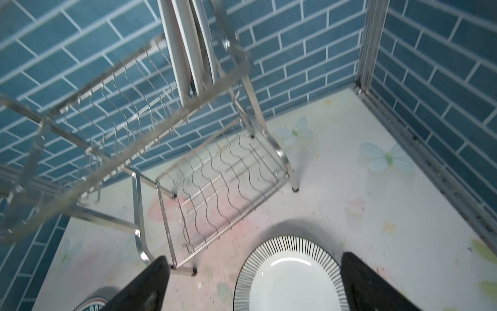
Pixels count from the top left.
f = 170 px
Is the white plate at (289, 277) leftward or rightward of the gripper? My answer: right.
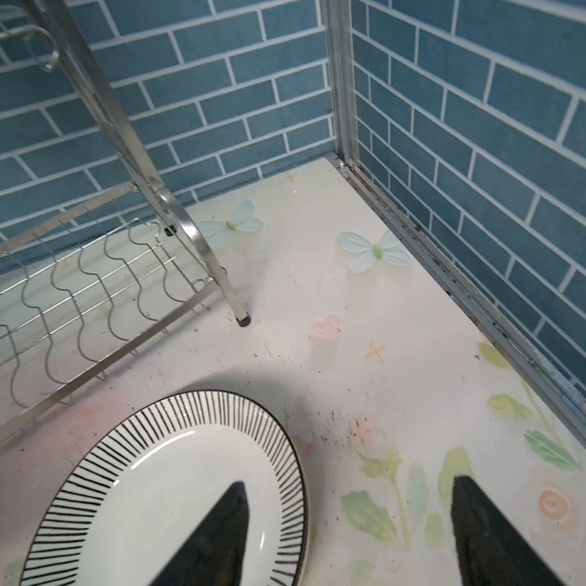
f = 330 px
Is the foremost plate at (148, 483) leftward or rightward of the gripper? My answer: left.
